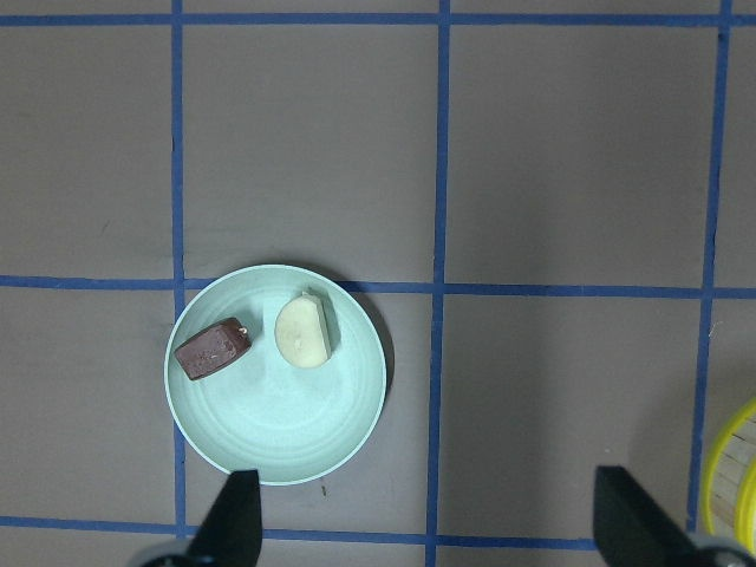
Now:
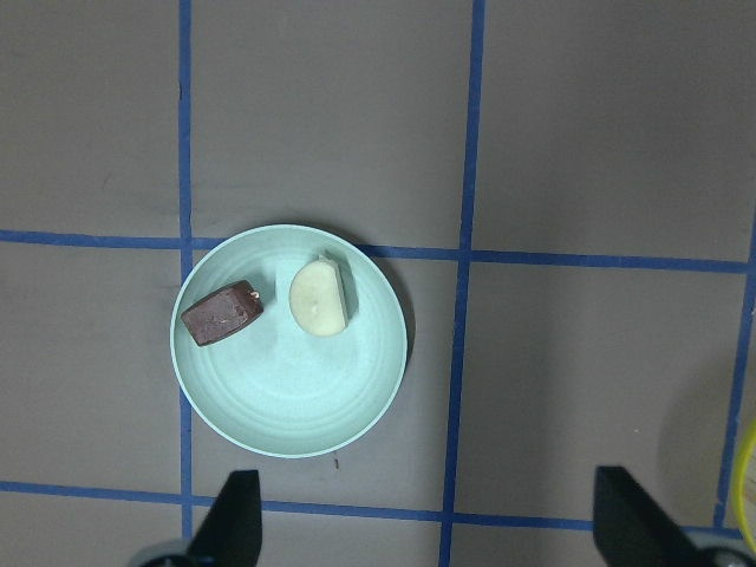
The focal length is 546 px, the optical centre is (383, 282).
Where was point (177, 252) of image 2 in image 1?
[171, 292]
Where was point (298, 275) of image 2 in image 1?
[282, 311]
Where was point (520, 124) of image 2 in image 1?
[484, 167]
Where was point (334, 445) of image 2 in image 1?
[321, 472]
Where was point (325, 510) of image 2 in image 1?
[314, 537]
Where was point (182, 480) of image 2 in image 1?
[176, 510]
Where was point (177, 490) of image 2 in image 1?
[172, 521]
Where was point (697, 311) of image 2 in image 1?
[657, 335]
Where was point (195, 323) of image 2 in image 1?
[187, 358]
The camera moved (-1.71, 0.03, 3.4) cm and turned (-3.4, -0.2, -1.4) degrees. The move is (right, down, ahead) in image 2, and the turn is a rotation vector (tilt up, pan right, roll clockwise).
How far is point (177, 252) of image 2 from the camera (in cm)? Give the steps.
In image 1: (171, 292)
Lens distortion: small
Corrected for the turn = (171, 292) rotated by (3.4, 0.2, 1.4) degrees = (173, 254)
Disparity in x = 173 - 177 = -4 px, too small to triangulate
Depth by eye ≈ 47.8 cm
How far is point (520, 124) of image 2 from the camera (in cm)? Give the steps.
In image 1: (484, 167)
Lens distortion: small
Corrected for the turn = (484, 167) rotated by (3.4, 0.2, 1.4) degrees = (491, 135)
Disparity in x = 491 - 520 = -29 px
Pixels from centre = 491 - 383 = 108 px
Depth = (focal length * move right - pixels from centre * move ahead) / disparity = (546 * (-1.71) - 108 * 3.4) / (-29) = (-933.66 - 367.2) / (-29) = -1300.86 / (-29) = 44.9 cm
